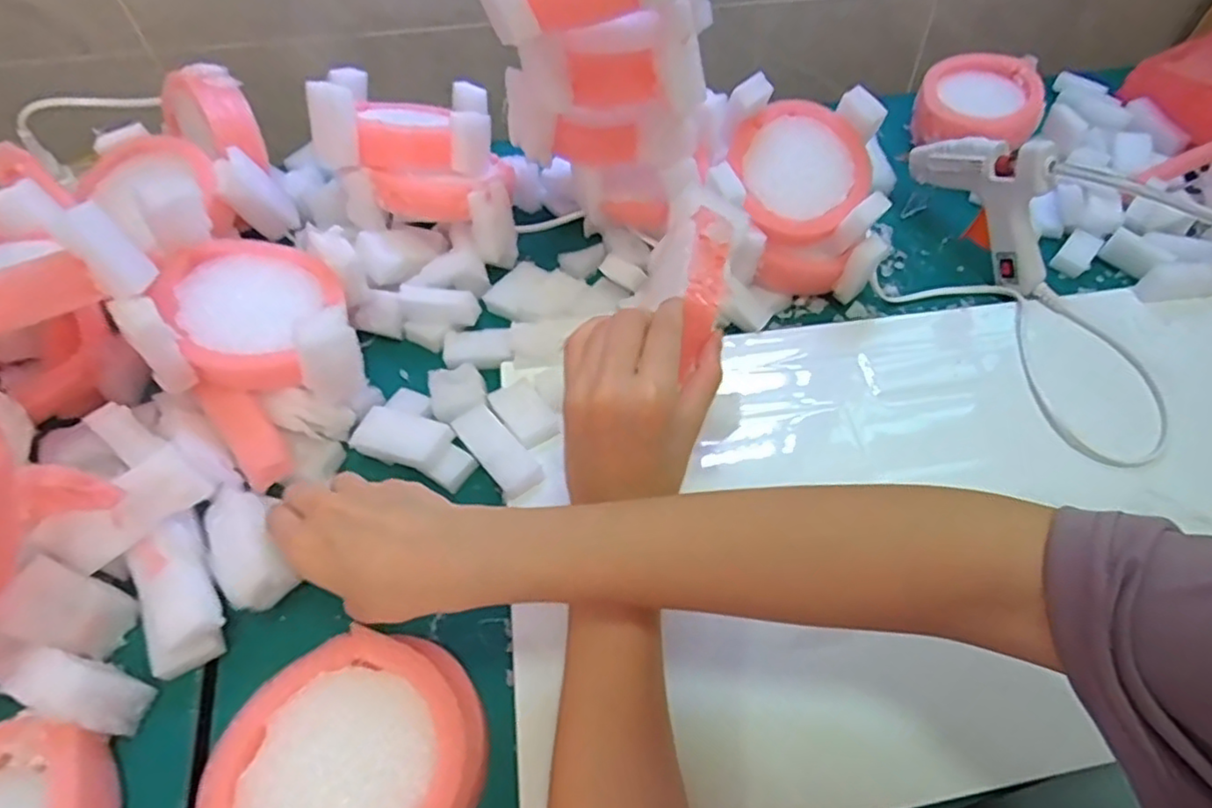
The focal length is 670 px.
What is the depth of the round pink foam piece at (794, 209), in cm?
49.1
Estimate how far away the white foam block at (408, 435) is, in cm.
39.8
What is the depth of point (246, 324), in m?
0.385
